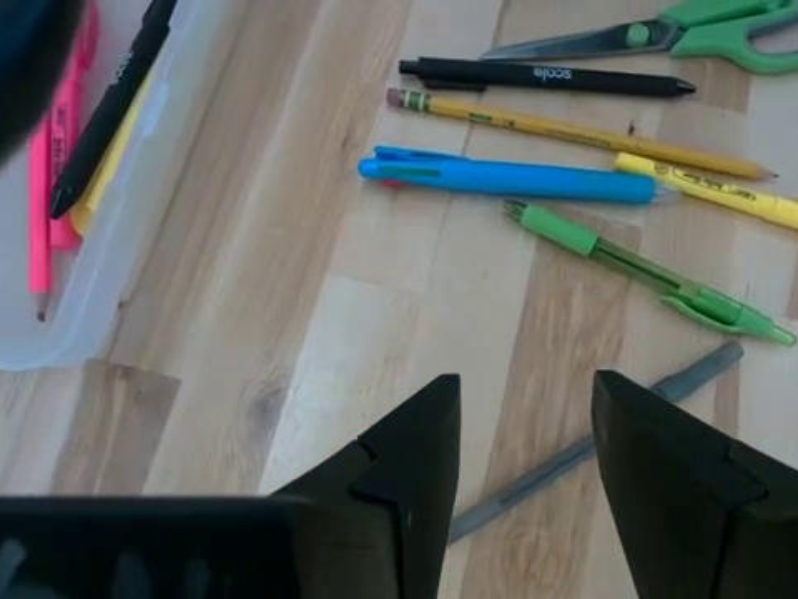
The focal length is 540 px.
1. If I rotate the picture 90 degrees clockwise, is the gripper below or above the blue pen at (401, 165)?
below
2. If a printer prints this photo starting from its bottom edge, which of the blue pen at (401, 165) or the green pen at (700, 301) gets printed first?
the green pen
3. If this photo were rotated a quarter turn anticlockwise, which part would the green pen at (700, 301) end up in, top or bottom?
top
4. Should an alarm that triggers when the blue pen at (401, 165) is right of the gripper in the camera view stay silent?
yes
5. If the green pen at (700, 301) should be pushed toward the black pen at (446, 74), do the fingers go on its right or left side in the camera image?
right
